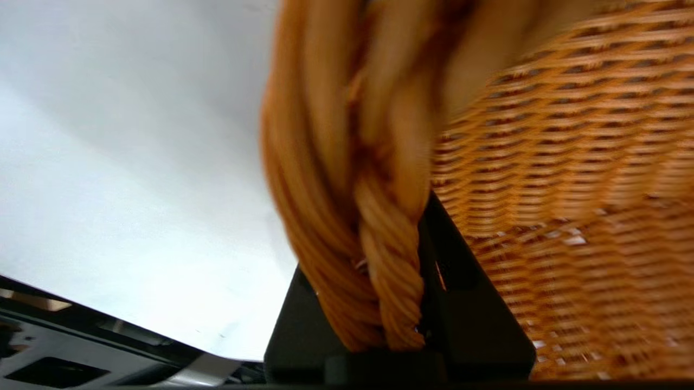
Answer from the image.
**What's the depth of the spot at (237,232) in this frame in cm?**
17.2

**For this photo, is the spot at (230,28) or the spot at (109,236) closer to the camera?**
spot at (230,28)

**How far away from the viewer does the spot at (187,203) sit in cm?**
15.5

